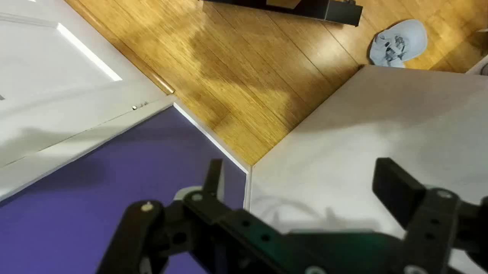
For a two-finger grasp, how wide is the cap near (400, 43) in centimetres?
~12.0 cm
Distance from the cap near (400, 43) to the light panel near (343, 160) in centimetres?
~48.3 cm
